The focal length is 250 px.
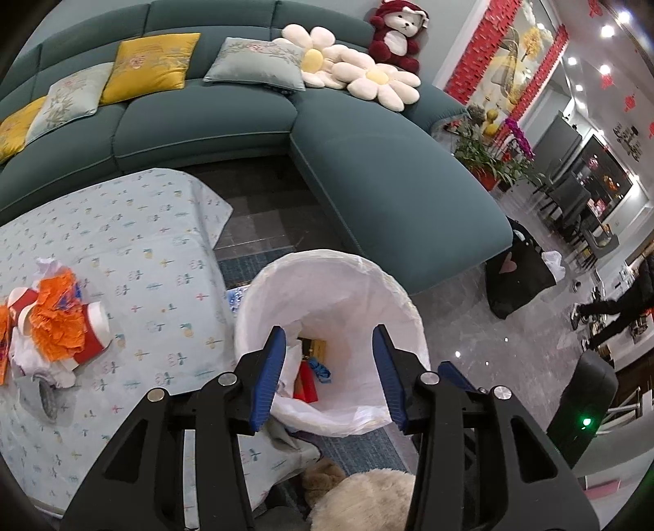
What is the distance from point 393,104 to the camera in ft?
3.615

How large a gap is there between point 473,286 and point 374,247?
0.891m

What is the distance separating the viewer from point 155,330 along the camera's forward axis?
0.252 metres

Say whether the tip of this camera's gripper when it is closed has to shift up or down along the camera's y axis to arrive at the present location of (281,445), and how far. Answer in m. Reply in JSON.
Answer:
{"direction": "down", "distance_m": 0.189}

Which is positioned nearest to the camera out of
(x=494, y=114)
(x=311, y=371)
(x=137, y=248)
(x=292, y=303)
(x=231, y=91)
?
(x=137, y=248)

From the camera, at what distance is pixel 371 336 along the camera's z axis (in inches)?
17.29

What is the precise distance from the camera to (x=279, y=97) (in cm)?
85.7

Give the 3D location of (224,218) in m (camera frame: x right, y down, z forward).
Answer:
(-0.249, -0.115, 0.564)

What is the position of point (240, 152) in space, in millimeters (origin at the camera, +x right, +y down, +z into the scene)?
(-345, -448, 883)

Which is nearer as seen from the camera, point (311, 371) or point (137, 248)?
point (137, 248)

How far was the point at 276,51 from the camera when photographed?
2.647ft

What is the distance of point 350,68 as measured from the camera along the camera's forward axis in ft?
3.485

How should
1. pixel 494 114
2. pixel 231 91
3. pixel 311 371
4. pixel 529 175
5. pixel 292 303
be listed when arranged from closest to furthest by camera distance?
pixel 292 303
pixel 311 371
pixel 231 91
pixel 494 114
pixel 529 175

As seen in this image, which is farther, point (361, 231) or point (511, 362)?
point (511, 362)

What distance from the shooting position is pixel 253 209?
101.1cm

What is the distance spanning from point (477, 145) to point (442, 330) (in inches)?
53.51

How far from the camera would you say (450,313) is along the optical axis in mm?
1014

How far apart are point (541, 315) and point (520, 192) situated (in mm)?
2646

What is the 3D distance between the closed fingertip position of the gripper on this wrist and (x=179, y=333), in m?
0.228

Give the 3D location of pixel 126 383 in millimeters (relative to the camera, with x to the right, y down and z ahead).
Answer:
(-237, 139, 201)

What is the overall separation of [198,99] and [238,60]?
27.1 centimetres

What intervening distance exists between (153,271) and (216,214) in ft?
0.877

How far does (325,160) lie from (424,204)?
12.83 inches

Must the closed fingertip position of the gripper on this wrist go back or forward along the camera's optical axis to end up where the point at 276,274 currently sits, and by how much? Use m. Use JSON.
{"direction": "forward", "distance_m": 0.197}

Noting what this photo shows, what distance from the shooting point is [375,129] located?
2.780ft

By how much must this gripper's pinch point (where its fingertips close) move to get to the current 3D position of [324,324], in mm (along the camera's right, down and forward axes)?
(-7, 84, 367)

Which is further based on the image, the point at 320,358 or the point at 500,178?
the point at 500,178
